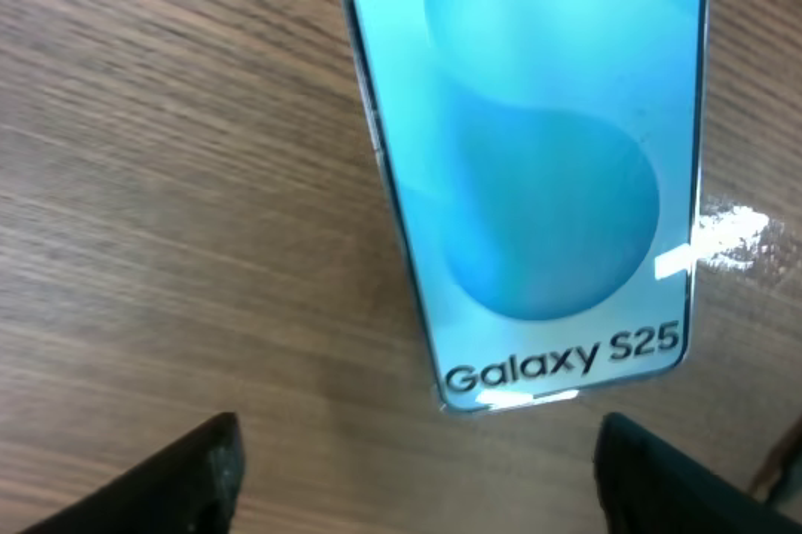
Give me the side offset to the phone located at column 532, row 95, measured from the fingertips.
0.9 inches to the right.
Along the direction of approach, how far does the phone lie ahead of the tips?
Something like 1.3 inches.
